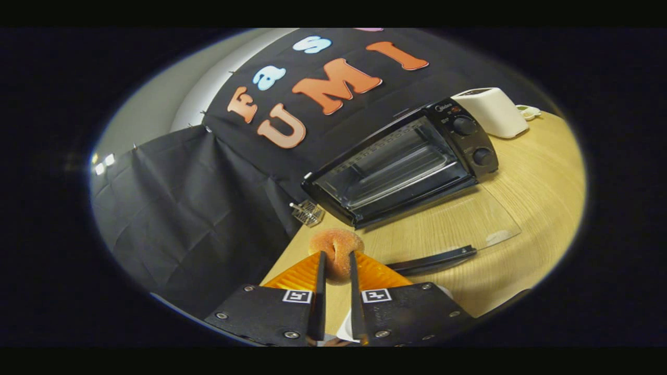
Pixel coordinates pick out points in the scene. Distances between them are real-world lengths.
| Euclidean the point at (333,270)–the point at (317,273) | 33mm |
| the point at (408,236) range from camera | 278mm |
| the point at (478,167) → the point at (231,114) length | 1140mm |
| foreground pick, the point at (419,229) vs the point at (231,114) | the point at (419,229) |
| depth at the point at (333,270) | 132mm |
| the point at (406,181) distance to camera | 314mm |
